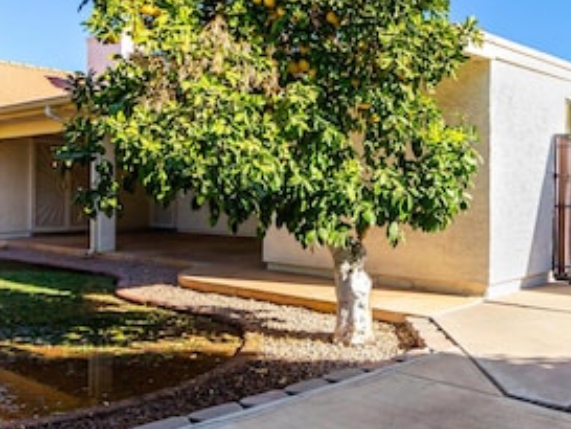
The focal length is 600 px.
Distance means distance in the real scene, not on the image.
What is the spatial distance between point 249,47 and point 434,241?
4.60 m

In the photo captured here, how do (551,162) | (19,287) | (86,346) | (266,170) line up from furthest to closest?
(19,287), (551,162), (86,346), (266,170)

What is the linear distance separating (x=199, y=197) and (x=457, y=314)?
12.2 ft

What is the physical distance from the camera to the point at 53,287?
11212mm

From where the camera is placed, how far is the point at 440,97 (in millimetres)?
8556

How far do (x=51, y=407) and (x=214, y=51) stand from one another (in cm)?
319

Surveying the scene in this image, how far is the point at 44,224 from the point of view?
62.8 feet

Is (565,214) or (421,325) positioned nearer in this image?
(421,325)

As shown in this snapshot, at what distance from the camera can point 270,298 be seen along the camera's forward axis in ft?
29.5

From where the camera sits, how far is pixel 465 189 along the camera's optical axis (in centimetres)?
661

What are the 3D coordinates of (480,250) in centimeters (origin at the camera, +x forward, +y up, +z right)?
(816, -49, 277)

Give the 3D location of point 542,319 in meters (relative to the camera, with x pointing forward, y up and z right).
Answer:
(6.78, -1.23, 3.06)

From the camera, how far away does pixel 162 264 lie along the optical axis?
1293cm

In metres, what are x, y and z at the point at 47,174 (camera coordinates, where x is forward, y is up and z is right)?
(19.05, 1.24, -6.81)

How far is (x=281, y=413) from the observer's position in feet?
14.2

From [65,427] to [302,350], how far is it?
242cm

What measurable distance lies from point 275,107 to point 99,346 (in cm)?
358

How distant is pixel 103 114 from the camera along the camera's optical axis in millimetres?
5485

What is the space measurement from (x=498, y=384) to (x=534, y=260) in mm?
4880

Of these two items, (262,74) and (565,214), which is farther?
(565,214)

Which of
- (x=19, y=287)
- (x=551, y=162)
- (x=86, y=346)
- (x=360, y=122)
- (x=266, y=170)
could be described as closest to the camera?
(x=266, y=170)

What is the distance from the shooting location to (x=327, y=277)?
997cm

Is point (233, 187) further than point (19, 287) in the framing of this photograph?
No
